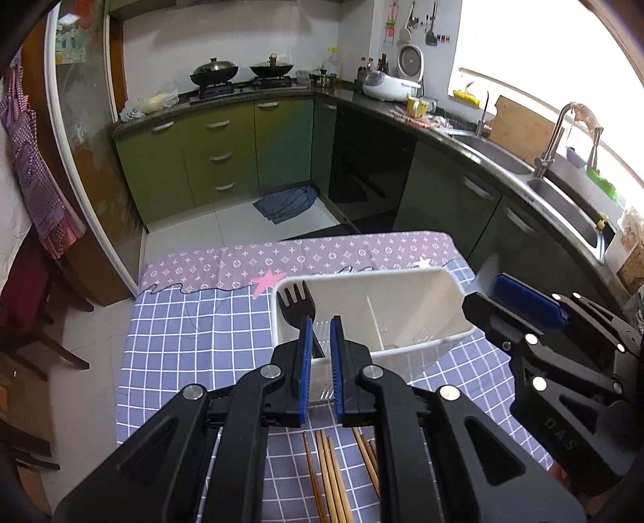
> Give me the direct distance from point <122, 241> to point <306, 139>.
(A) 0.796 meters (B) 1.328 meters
(B)
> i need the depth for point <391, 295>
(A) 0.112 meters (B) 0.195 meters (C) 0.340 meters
(B)
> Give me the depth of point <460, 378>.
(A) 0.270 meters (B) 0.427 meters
(A)
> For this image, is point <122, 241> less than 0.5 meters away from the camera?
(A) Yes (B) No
(B)
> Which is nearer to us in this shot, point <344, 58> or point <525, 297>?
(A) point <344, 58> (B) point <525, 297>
(B)
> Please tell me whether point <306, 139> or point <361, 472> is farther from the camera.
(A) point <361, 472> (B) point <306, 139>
(B)
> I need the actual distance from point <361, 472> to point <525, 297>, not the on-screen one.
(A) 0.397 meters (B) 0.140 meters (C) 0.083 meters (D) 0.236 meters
(D)
